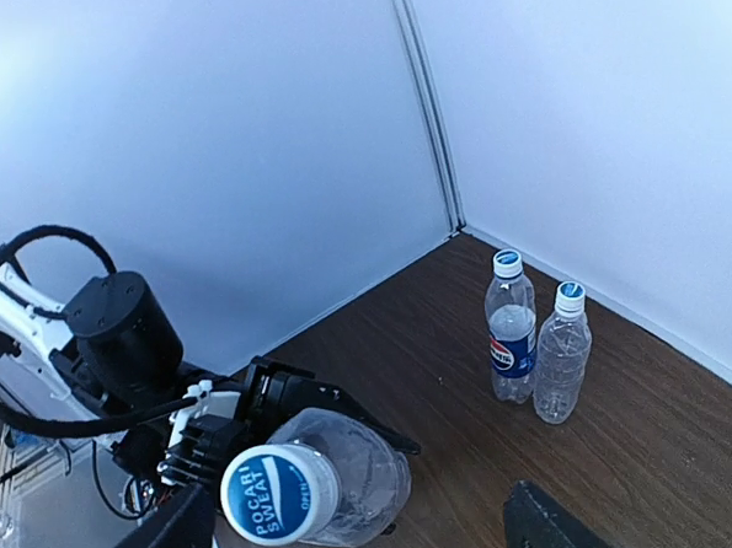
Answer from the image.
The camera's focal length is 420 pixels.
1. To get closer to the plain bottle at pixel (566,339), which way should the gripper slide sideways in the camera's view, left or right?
right
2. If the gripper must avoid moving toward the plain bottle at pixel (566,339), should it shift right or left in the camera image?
left
